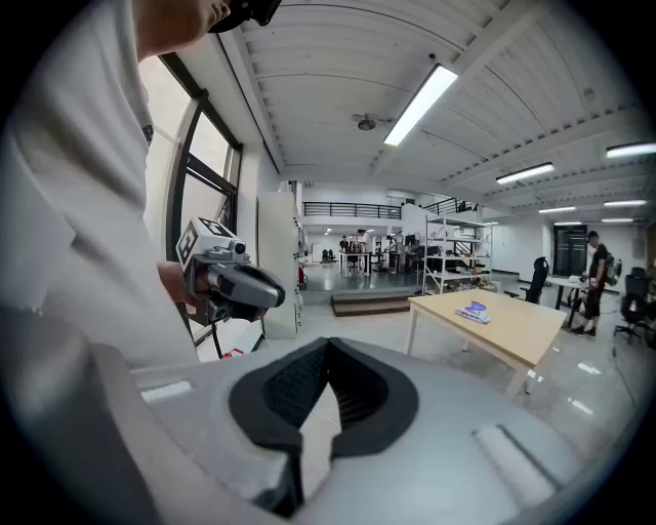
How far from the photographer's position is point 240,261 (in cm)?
23.8

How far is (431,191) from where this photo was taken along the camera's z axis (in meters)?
3.275

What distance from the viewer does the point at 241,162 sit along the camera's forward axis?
67.30 inches

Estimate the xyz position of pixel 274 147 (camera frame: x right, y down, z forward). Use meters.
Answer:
(-0.846, -1.774, 2.024)

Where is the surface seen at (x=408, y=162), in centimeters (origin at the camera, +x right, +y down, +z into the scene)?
(165.6, -202.3, 266.2)

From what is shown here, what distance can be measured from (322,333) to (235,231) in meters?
1.858

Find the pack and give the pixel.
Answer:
(476, 311)

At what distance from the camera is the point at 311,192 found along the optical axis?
5.323 meters

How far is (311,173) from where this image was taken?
303.0 cm

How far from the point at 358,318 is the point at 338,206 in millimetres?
4045

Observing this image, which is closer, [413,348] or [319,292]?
[413,348]

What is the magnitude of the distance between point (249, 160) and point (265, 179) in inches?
16.88

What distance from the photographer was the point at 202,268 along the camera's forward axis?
18.5 cm

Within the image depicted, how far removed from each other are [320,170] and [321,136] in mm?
963

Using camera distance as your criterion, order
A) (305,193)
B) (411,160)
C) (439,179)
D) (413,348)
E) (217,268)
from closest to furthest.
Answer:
(217,268) < (413,348) < (411,160) < (439,179) < (305,193)

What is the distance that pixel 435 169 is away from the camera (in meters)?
2.746

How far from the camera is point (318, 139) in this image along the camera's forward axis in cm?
215.7

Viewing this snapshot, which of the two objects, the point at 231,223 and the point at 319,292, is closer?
the point at 231,223
